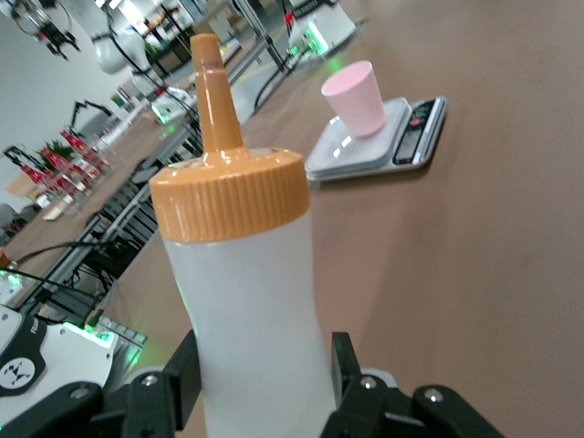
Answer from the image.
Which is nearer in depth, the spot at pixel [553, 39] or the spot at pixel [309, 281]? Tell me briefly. I'd say the spot at pixel [309, 281].
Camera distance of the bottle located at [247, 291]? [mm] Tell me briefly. About 104 mm from the camera.
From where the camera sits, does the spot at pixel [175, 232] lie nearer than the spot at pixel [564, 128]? Yes.
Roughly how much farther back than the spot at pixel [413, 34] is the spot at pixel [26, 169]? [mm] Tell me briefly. About 665 mm.
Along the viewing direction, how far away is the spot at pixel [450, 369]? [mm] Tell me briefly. Roughly 283 mm.
